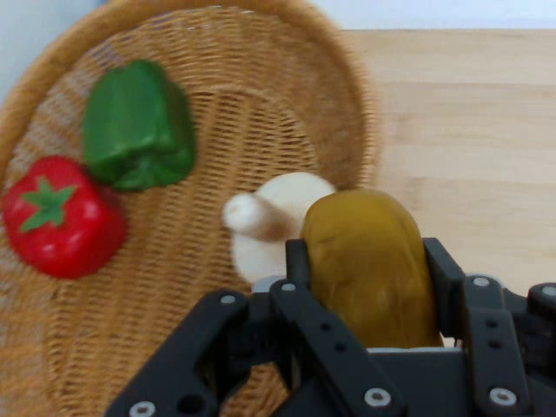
1. How far from the camera would you say the pale mushroom at (274, 221) is?
289 mm
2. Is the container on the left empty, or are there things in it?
It is not empty; there are things in it.
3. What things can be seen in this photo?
wicker basket, green pepper, red tomato, pale mushroom, yellow-brown potato-like object, black gripper, wooden surface
4. Seen from the camera, which is farther off, the point at (468, 138) or the yellow-brown potato at (371, 265)?
The point at (468, 138)
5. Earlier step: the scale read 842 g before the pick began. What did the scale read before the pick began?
The scale read 842 g.
6. What's the camera depth reading for the wicker basket at (208, 52)?
403 mm
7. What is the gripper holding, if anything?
The gripper is holding a rounded yellow-brown object that looks like a potato.
8. What's the depth of the green pepper at (138, 125) in this frame?
339 mm
